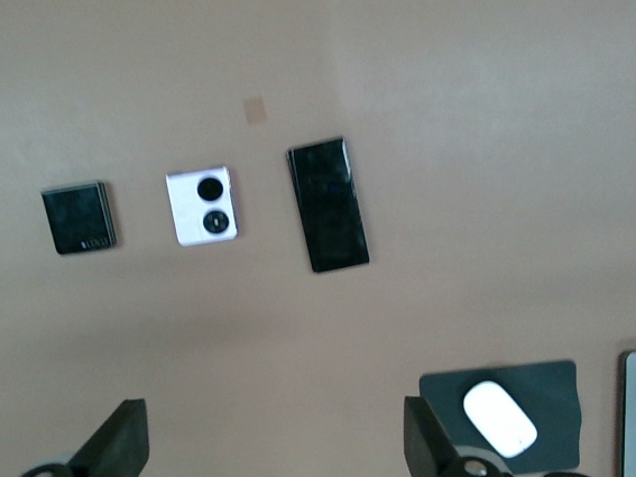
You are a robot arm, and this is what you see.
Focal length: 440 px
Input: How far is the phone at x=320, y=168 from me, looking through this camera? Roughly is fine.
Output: Its depth is about 52cm.
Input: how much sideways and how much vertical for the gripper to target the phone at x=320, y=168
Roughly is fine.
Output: The move is 3cm right and 12cm up.
